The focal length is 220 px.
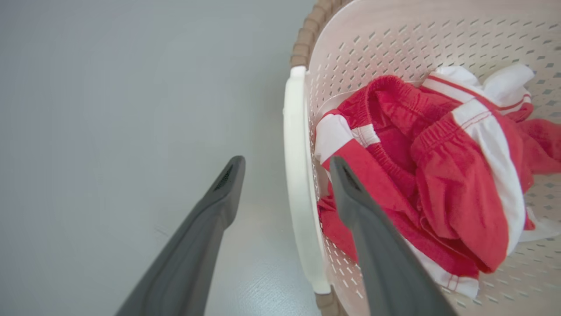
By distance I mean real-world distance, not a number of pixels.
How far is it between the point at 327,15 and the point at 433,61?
0.417 feet

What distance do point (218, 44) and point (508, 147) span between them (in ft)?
0.885

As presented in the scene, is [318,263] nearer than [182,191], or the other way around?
[318,263]

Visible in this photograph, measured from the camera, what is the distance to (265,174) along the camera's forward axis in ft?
0.770

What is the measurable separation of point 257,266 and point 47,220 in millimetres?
258

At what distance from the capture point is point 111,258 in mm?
234

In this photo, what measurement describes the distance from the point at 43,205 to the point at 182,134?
0.636 ft

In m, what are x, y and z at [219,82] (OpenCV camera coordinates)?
(-0.067, -0.077, 0.242)

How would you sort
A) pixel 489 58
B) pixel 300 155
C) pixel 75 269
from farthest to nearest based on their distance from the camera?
pixel 75 269 → pixel 489 58 → pixel 300 155

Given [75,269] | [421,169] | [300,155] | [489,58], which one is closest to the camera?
[300,155]

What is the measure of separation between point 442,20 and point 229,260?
28.5 cm

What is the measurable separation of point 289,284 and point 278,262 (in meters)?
0.026

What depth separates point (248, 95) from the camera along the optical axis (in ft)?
0.789

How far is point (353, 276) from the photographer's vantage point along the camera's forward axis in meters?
0.156

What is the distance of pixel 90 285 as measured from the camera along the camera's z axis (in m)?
0.232

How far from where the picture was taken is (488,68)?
18.3cm

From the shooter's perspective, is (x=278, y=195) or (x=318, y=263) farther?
(x=278, y=195)

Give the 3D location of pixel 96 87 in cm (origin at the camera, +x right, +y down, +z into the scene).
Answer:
(-21.7, -7.5, 24.6)

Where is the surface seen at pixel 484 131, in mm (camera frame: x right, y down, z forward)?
(125, -11, 123)

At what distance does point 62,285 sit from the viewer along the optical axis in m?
0.233

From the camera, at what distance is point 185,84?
24.3cm

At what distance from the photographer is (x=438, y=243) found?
153 mm
